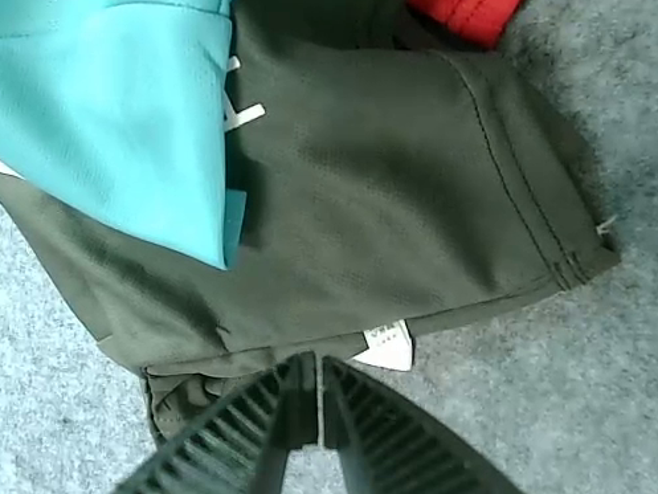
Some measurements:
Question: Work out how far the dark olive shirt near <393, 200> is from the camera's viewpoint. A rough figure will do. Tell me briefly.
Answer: Around 18 cm.

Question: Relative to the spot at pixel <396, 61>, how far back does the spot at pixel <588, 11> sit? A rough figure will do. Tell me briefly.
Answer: It's 3 cm farther away.

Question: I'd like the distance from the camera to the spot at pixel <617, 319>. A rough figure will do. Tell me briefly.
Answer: Somewhere near 20 cm.

